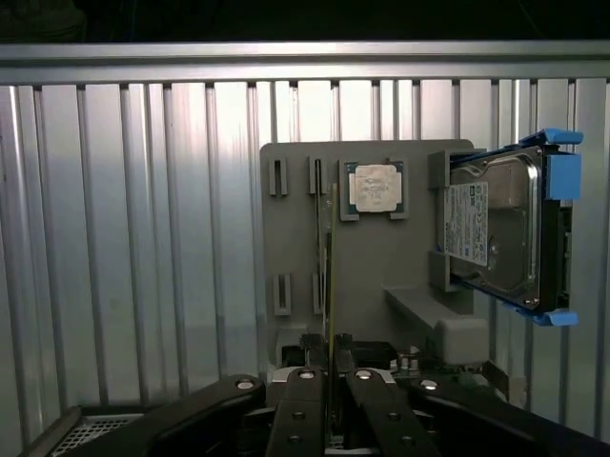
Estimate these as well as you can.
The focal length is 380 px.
Q: What's the camera's distance to the surface at (593,189)?
A: I'd say 38.1 cm.
Q: What's the distance to the surface at (503,247) from the camera position?
A: I'd say 24.6 cm.
Q: closest to cam between the surface at (342,353) and the surface at (608,198)?
A: Pretty sure it's the surface at (342,353).
